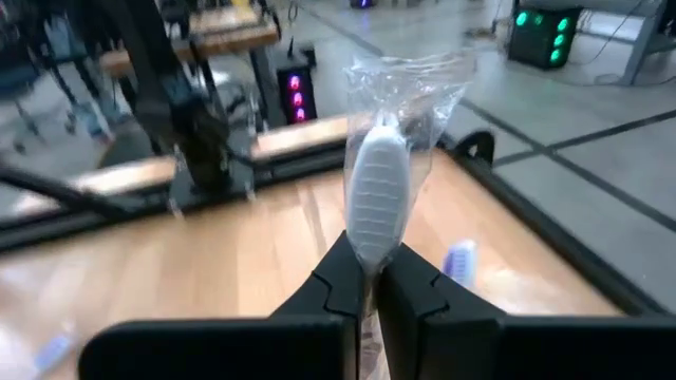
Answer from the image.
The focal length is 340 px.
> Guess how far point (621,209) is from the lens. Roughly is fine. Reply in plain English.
I'd say 5 feet.
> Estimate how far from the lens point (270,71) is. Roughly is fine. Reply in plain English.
7 feet, roughly.
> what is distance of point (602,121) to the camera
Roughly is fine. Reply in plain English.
Estimated at 7 feet.
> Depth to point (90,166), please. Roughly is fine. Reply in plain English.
Point (90,166) sits about 8 feet away.
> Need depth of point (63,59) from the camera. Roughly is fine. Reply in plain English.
5 feet or so.
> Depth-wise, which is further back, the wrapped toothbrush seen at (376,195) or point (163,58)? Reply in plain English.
Point (163,58).
